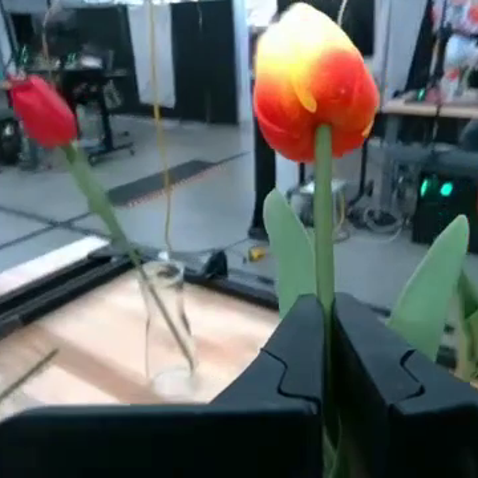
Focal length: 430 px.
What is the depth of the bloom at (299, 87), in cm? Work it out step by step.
True span ≈ 2.9 cm
Edges: (255, 108), (362, 58)
Span in pixels = √((362 - 255)² + (108 - 58)²) = 118 px
Distance = focal length · true span / span in pixels = 430 · 2.9 / 118 = 10.6 cm
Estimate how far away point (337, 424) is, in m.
0.091
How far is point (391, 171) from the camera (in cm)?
319.9
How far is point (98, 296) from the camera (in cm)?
64.9
